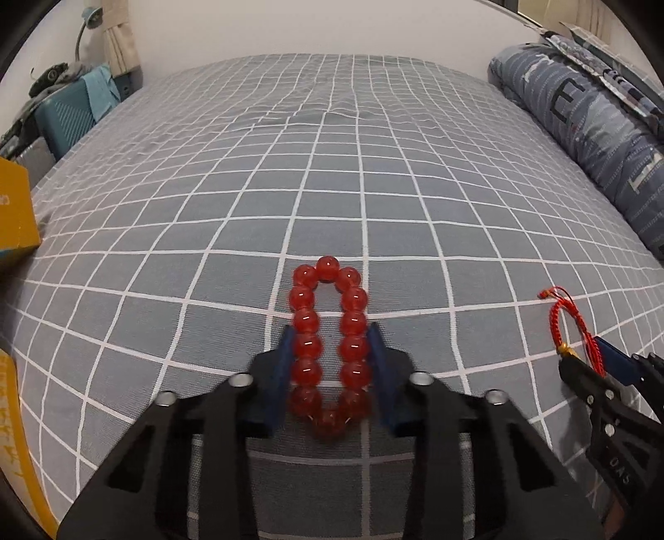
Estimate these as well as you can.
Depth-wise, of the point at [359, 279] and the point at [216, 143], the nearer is the point at [359, 279].
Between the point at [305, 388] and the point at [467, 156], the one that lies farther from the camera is the point at [467, 156].
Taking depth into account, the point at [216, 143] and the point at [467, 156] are 0.336m apart.
